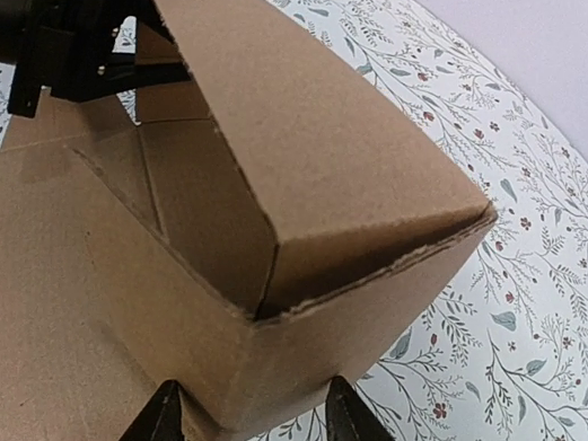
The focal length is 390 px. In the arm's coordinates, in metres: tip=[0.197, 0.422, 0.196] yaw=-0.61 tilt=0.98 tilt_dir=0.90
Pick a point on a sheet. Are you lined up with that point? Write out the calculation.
Sheet: pixel (490, 385)
Where the gripper would land if lowered straight down: (228, 404)
Offset right in the image ~ 0.230 m
Offset up in the image ~ -0.010 m (as if seen from straight overhead; perspective puts the point's pixel above the landing spot)
Image right, in the arm's axes = (cos(yaw), sin(yaw)) = (cos(-0.61), sin(-0.61)) = (0.820, -0.573)
Image up, in the arm's axes = (-sin(yaw), cos(yaw)) = (0.573, 0.820)
Move = offset right * image right + offset up * image up = 0.230 * (0.820, -0.573) + (-0.010) * (0.573, 0.820) = (0.183, -0.140) m
Goal = tip + move = (0.197, 0.422) + (0.183, -0.140) = (0.380, 0.282) m
Distance to move = sqrt(0.183**2 + (-0.140)**2) = 0.230 m
Lined up (within 0.02 m)? 0.230 >= 0.02, so no
